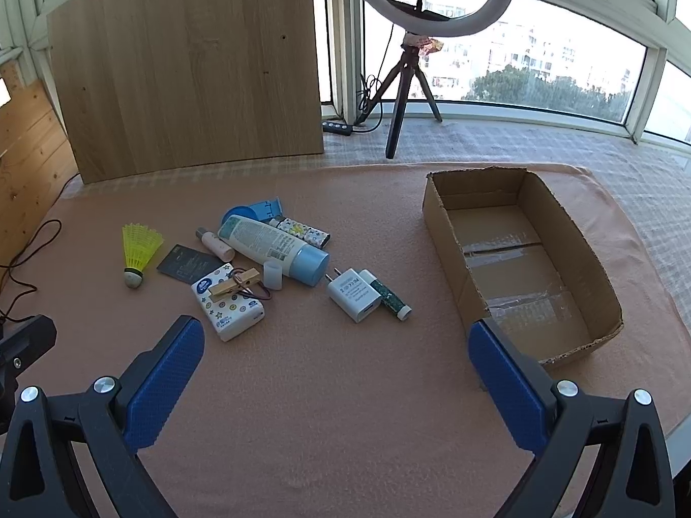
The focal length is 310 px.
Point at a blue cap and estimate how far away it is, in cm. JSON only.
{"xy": [308, 266], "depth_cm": 33.9}
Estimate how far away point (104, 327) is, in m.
0.308
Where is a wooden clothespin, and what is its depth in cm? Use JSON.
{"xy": [238, 282], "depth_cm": 30.7}
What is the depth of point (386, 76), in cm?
55.0
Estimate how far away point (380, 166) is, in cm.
49.6
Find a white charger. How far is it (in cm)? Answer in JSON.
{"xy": [357, 298], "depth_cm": 31.1}
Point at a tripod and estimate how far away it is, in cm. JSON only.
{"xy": [408, 66], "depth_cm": 47.5}
